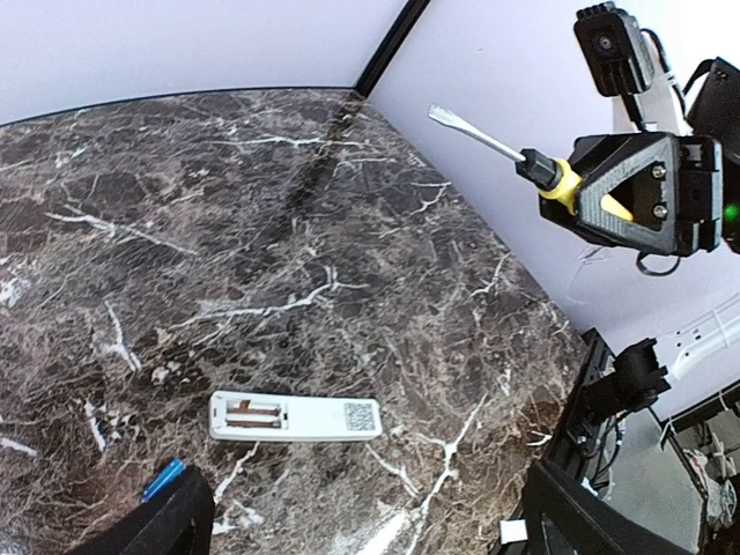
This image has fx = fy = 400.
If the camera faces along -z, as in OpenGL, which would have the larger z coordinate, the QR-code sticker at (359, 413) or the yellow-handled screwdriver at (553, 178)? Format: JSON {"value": "the yellow-handled screwdriver"}
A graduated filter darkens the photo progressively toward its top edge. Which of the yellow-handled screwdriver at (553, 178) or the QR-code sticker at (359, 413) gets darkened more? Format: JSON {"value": "the yellow-handled screwdriver"}
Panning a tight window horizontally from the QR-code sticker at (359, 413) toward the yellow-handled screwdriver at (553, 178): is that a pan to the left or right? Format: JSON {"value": "right"}
